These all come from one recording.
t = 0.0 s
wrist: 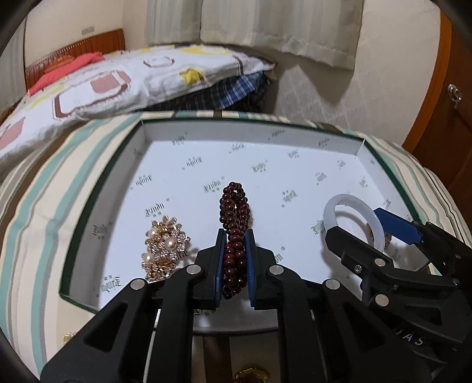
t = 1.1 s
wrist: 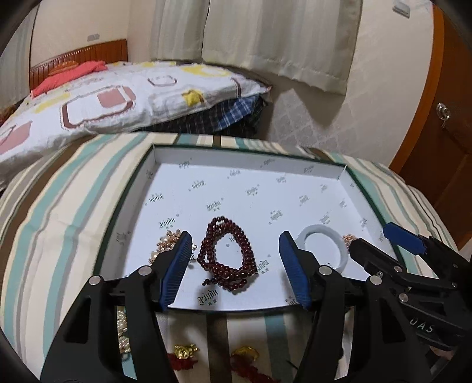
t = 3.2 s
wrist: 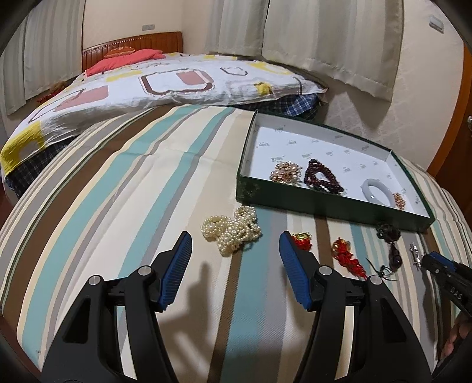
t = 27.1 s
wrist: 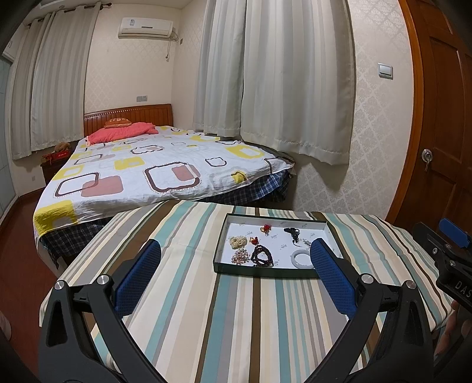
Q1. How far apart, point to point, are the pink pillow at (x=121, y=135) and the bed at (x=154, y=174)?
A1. Around 144.4 cm

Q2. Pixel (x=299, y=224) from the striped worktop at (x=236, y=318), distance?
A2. Around 36.7 cm

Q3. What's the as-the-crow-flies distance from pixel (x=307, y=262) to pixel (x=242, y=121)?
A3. Around 126.5 cm

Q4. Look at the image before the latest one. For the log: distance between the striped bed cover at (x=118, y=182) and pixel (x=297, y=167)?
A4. Around 23.9 cm

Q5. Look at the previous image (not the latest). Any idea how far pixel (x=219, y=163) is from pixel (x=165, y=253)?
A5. Around 17.0 cm

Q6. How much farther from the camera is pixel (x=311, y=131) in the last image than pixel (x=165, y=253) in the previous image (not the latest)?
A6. 92.9 cm

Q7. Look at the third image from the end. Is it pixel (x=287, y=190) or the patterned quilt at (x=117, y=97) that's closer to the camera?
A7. Pixel (x=287, y=190)

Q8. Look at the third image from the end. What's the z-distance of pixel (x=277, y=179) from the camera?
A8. Around 27.8 cm

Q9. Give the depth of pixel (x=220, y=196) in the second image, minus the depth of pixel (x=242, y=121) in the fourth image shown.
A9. -119.2 cm

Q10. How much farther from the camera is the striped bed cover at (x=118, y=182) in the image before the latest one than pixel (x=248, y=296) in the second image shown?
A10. 5.6 cm

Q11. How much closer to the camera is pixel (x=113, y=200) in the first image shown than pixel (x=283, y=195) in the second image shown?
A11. 11.0 cm

